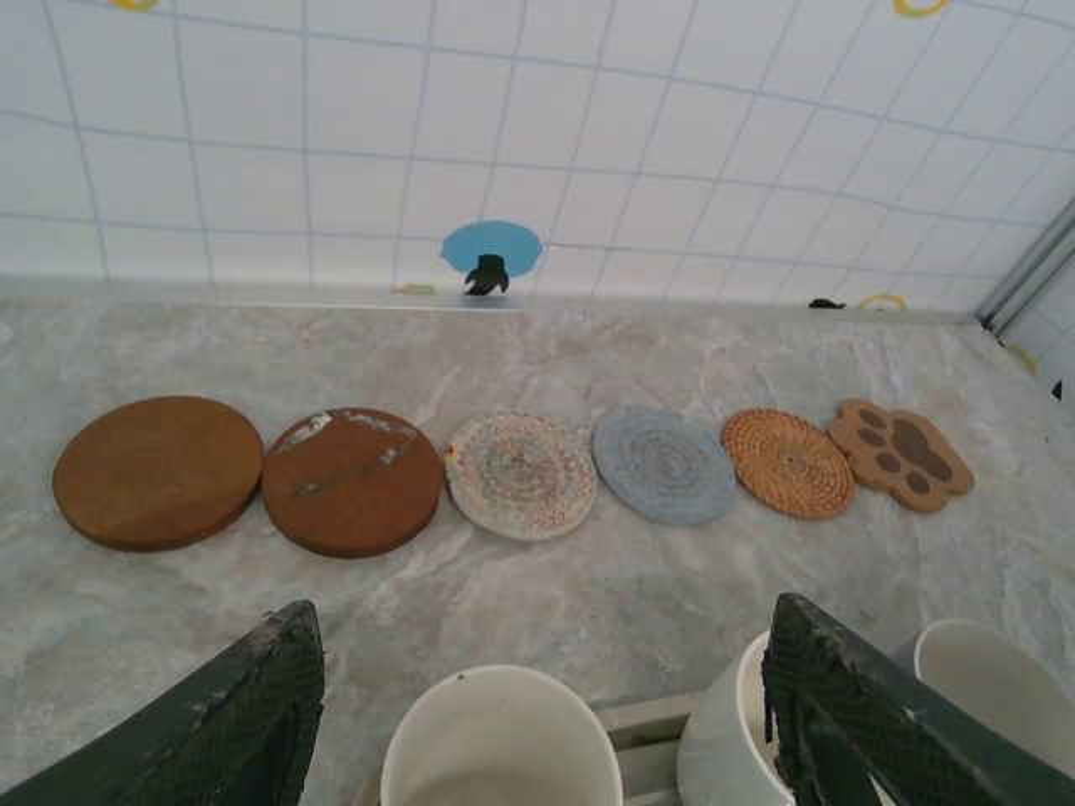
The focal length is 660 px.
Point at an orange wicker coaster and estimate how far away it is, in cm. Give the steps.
Pixel: (790, 462)
Edges: (728, 423), (849, 504)
Apparent size = sqrt((849 - 728)**2 + (504 - 423)**2) = 146 px
True size ~ 10.8 cm
Depth = focal length * true size / apparent size = 660 * 10.8 / 146 = 48.8 cm
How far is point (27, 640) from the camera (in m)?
0.315
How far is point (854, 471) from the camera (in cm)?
51.9
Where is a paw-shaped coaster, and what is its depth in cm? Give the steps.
Pixel: (897, 452)
Edges: (835, 420), (968, 489)
Apparent size = sqrt((968 - 835)**2 + (489 - 420)**2) = 150 px
True size ~ 11.8 cm
Depth = focal length * true size / apparent size = 660 * 11.8 / 150 = 51.9 cm
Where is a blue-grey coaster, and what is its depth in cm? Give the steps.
Pixel: (659, 460)
Edges: (596, 425), (728, 506)
Apparent size = sqrt((728 - 596)**2 + (506 - 425)**2) = 155 px
True size ~ 11.0 cm
Depth = focal length * true size / apparent size = 660 * 11.0 / 155 = 46.8 cm
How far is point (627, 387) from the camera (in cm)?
53.9
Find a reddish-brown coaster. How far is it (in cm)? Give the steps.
Pixel: (353, 479)
Edges: (262, 482), (442, 482)
Apparent size = 442 - 262 = 180 px
True size ~ 10.7 cm
Depth = focal length * true size / apparent size = 660 * 10.7 / 180 = 39.2 cm
